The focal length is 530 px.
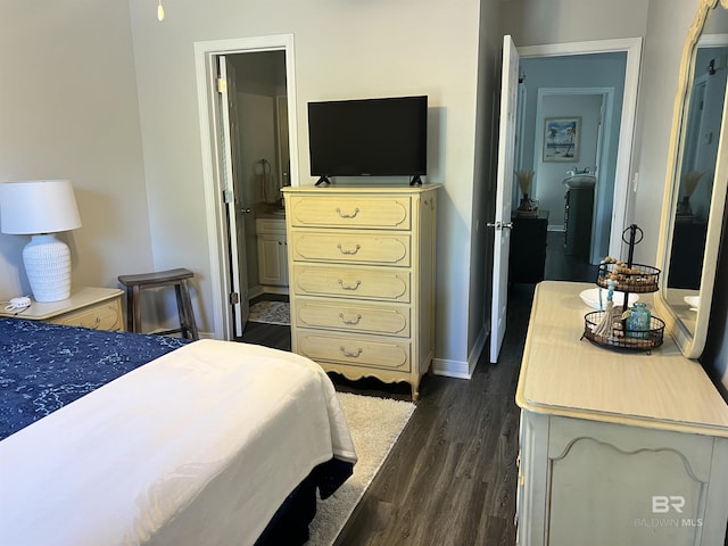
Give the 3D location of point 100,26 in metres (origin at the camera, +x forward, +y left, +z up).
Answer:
(3.56, 1.77, 1.65)

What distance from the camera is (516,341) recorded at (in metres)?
4.13

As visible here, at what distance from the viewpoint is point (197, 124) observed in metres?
3.85

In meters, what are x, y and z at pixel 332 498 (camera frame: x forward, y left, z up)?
(2.27, 0.13, -0.97)

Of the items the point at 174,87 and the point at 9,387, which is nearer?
the point at 9,387

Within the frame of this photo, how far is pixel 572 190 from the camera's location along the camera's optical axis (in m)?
7.17

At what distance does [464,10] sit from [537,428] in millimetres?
2602

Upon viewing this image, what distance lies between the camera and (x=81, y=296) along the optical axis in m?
3.15

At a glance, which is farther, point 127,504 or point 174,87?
point 174,87

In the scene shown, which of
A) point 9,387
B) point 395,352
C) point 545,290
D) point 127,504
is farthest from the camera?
point 395,352

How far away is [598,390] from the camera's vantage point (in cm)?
132

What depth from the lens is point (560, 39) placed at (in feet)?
12.2

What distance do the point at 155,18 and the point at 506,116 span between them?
2542mm

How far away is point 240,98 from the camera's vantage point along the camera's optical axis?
4.89 m

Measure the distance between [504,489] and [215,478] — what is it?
4.92ft

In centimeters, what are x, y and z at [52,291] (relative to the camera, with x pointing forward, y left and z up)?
(301, 177, -11)

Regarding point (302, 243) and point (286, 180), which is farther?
point (286, 180)

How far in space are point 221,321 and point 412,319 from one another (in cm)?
177

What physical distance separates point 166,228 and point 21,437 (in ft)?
9.54

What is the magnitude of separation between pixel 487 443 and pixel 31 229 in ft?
8.74

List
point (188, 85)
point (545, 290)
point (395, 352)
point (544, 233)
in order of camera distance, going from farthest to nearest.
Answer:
point (544, 233)
point (188, 85)
point (395, 352)
point (545, 290)

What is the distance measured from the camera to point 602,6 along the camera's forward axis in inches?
141

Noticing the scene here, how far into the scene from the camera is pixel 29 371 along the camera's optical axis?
1.92m
